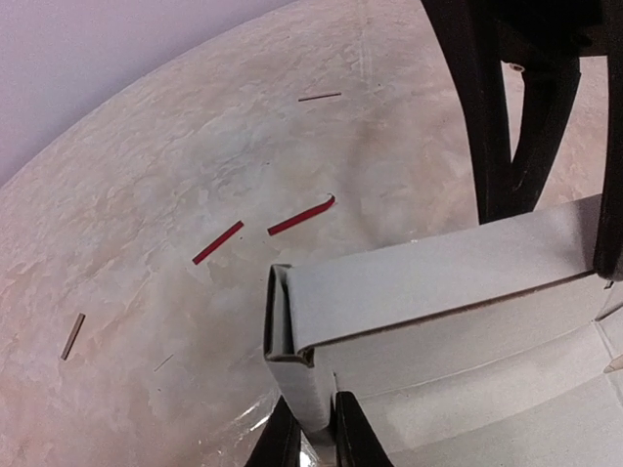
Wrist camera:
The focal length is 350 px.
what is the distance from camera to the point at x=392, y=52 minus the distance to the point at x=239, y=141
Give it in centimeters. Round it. 6 centimeters.
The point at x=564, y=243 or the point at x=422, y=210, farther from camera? The point at x=422, y=210.
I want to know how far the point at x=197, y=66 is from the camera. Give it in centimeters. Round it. 37 centimeters.
